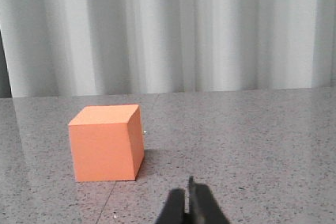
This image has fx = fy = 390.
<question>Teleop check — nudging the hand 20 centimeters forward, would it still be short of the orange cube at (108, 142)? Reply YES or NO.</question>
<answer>YES</answer>
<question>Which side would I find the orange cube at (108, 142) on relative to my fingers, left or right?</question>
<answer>left</answer>
